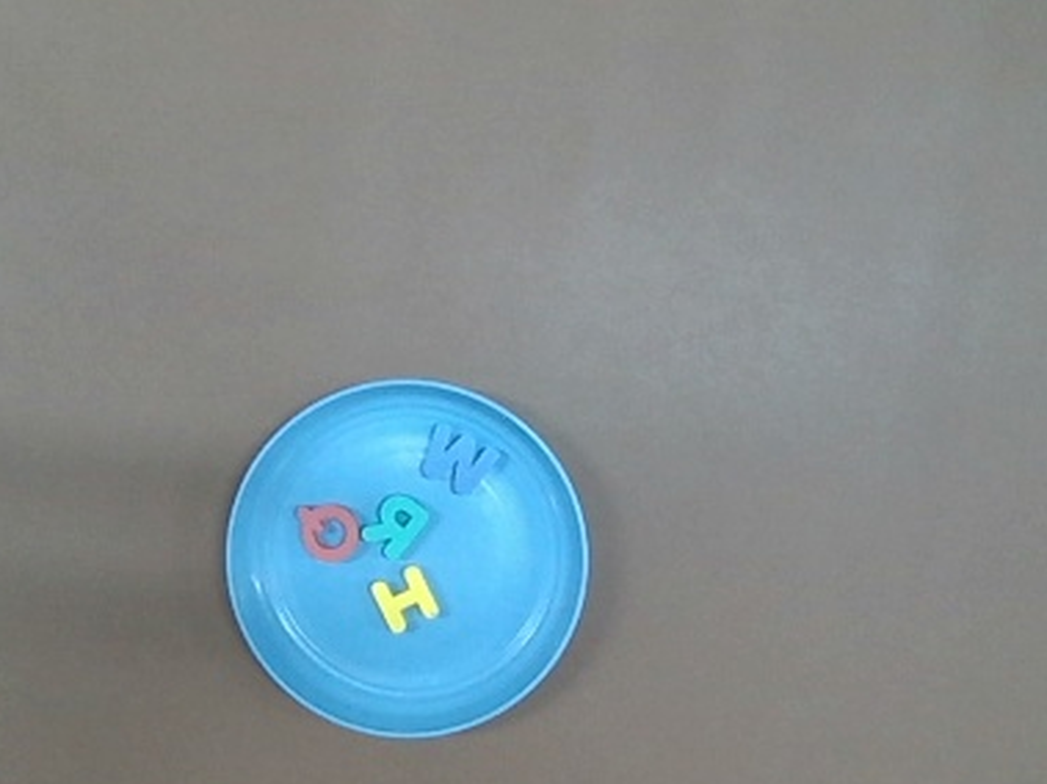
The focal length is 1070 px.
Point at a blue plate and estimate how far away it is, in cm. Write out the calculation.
Location: (407, 542)
Edges: (227, 559), (587, 559)
Apparent span = 587 − 227 = 360 px
Actual span ≈ 19.7 cm
Depth = focal length × actual span / apparent span = 1070 × 19.7 / 360 = 58.6 cm
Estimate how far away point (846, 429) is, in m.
0.594
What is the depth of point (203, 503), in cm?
60.7
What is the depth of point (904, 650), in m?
0.603
